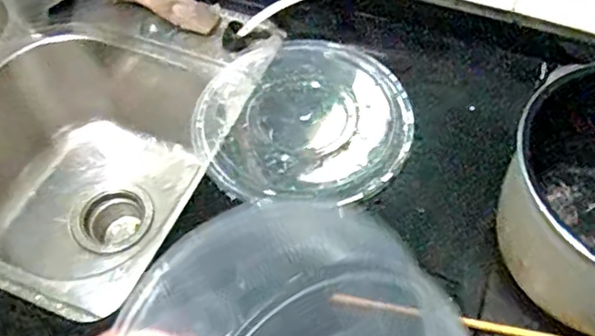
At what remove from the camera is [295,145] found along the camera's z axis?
62.7cm

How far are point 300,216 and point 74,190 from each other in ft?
1.413

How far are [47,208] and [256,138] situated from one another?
0.390 metres

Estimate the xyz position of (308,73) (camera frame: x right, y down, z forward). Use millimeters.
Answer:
(12, -106, 677)

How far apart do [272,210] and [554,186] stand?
0.279m

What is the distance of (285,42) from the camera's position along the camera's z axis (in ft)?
2.320

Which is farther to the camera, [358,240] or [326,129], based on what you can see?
[326,129]

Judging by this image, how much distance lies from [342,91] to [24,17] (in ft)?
1.347

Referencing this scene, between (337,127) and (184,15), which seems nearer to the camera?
(337,127)

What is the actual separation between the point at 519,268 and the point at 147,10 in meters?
0.530

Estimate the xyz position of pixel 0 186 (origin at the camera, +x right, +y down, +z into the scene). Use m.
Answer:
(-0.414, 0.026, 0.842)

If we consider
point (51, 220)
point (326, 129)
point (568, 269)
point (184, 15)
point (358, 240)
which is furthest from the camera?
point (51, 220)

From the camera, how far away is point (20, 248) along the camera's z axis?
838mm

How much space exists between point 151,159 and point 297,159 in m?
0.317

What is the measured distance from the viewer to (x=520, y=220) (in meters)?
0.501

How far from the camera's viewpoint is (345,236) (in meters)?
0.552

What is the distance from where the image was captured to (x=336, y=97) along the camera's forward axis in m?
0.660

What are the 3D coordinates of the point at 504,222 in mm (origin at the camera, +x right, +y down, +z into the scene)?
(178, 47, 517)

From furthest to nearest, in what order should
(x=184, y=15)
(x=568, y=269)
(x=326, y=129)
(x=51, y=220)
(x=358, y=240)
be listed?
1. (x=51, y=220)
2. (x=184, y=15)
3. (x=326, y=129)
4. (x=358, y=240)
5. (x=568, y=269)

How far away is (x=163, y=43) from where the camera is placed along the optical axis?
751 mm

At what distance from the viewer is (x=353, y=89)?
66.2 centimetres

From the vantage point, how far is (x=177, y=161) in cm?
85.7

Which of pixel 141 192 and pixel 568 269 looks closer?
pixel 568 269
